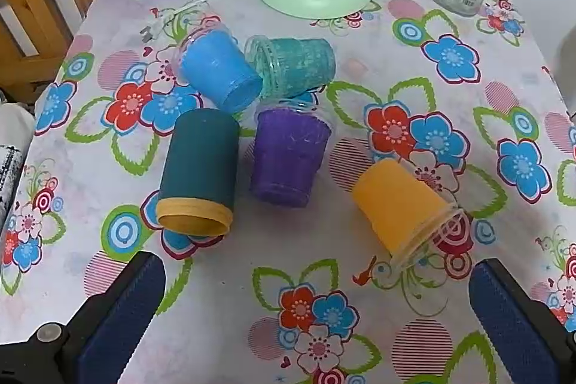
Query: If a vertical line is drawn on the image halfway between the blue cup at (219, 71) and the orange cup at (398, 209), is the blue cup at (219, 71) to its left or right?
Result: Left
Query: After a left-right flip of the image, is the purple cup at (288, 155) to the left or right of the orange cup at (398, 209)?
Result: Right
